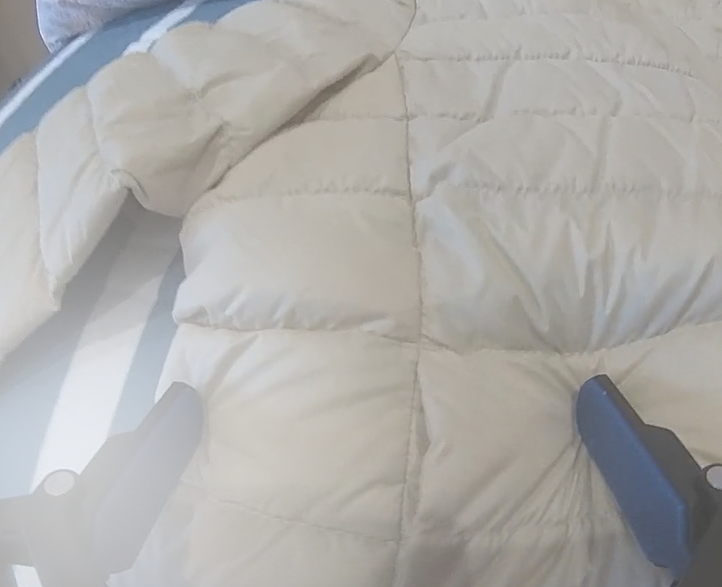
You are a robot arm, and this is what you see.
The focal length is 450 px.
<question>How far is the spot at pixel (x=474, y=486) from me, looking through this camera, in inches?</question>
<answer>Approx. 3.4 in.</answer>
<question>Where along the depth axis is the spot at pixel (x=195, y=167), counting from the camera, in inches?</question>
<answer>Approx. 5.6 in.</answer>
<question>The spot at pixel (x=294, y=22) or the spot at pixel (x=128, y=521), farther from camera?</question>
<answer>The spot at pixel (x=294, y=22).</answer>
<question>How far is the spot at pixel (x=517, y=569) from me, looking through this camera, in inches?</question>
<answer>Approx. 3.1 in.</answer>
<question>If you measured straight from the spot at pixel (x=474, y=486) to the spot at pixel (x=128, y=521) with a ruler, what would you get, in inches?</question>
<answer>Approx. 2.7 in.</answer>
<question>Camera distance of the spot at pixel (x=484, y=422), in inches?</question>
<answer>Approx. 3.8 in.</answer>
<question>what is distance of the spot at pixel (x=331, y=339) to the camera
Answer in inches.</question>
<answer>Approx. 4.2 in.</answer>
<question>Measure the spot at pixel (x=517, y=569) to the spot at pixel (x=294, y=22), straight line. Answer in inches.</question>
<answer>Approx. 9.4 in.</answer>
